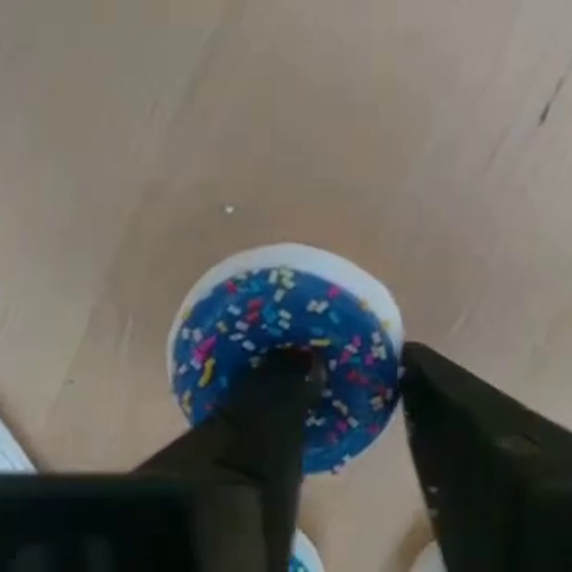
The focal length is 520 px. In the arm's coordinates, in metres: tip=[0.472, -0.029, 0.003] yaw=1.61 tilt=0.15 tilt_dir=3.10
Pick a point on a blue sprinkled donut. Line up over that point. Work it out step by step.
Blue sprinkled donut: at (283, 309)
Where the gripper would land: (342, 373)
Error right in the picture ~ -0.012 m
Error up in the picture ~ 0.017 m
Picture right, in the arm's axes = (cos(yaw), sin(yaw)) = (cos(1.61), sin(1.61)) = (-0.039, 0.999)
Picture up, in the arm's axes = (-sin(yaw), cos(yaw)) = (-0.999, -0.039)
Move = error right * picture right + error up * picture up = -0.012 * (-0.039, 0.999) + 0.017 * (-0.999, -0.039) = (-0.017, -0.013) m
New position = tip + move = (0.472, -0.029) + (-0.017, -0.013) = (0.455, -0.042) m
Distance to move = sqrt((-0.017)**2 + (-0.013)**2) = 0.021 m
Lined up before the move (within 0.02 m)? 0.021 >= 0.02, so no
